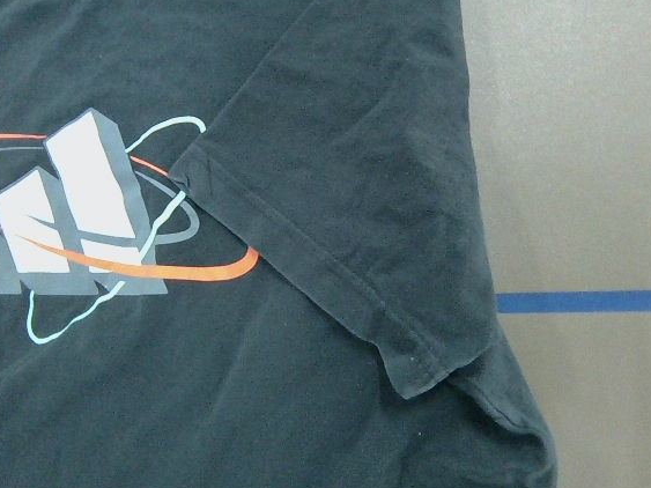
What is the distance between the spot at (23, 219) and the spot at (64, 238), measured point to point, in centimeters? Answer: approximately 3.3cm
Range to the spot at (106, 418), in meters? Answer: approximately 0.302m
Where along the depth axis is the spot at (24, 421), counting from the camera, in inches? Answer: approximately 12.3in
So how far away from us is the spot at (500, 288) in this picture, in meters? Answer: approximately 0.267m
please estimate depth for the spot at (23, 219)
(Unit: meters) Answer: approximately 0.333m
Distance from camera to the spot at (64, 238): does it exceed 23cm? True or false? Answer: true
